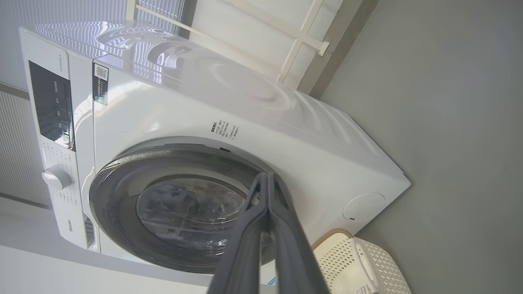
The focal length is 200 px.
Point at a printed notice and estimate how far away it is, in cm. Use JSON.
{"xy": [224, 129], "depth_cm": 33.2}
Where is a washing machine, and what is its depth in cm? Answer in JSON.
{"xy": [164, 123], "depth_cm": 31.7}
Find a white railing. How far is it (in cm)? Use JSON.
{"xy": [298, 33], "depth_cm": 88.2}
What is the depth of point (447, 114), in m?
0.42
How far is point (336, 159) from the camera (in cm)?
38.4
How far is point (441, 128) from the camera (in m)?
0.42
